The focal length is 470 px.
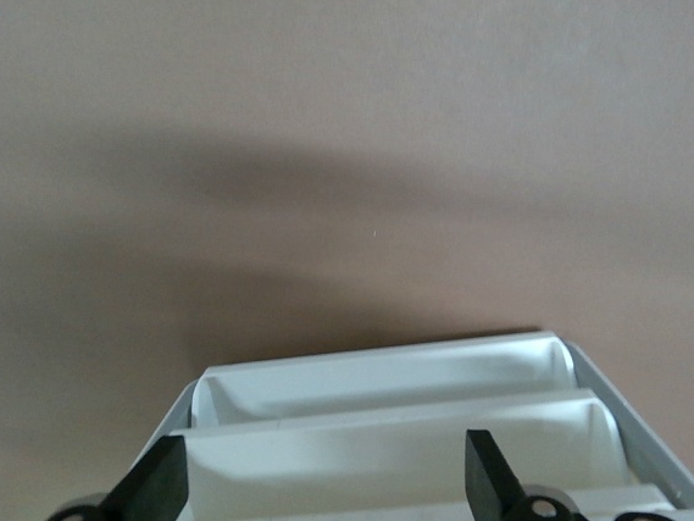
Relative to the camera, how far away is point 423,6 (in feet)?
0.90

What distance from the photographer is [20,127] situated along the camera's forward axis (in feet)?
0.99

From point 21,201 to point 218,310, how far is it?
0.486ft

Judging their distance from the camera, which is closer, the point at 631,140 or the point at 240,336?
the point at 631,140

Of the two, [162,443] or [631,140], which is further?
[631,140]

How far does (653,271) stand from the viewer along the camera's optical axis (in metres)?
0.32

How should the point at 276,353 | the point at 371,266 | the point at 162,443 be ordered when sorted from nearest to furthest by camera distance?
the point at 162,443
the point at 371,266
the point at 276,353

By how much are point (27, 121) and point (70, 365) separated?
0.579 feet

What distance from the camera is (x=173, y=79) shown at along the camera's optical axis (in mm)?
291

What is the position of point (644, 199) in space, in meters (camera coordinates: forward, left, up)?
(0.303, -0.195, 0.040)

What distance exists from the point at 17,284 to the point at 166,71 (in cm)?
18.8

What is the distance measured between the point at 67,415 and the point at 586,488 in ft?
1.22

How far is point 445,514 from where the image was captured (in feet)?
0.66

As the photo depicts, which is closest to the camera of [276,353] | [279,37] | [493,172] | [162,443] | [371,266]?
[162,443]

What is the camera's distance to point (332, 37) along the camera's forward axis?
28.0cm

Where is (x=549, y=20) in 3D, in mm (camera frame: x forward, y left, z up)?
(272, -119, 141)

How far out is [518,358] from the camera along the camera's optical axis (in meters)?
0.32

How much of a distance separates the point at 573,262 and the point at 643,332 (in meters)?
0.08

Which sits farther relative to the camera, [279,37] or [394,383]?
[394,383]

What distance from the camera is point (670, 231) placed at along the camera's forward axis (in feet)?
1.01

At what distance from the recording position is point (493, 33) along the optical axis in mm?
276

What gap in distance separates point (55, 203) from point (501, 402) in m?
0.31

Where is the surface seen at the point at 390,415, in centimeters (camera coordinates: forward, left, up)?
(26.6, -2.5, -8.8)
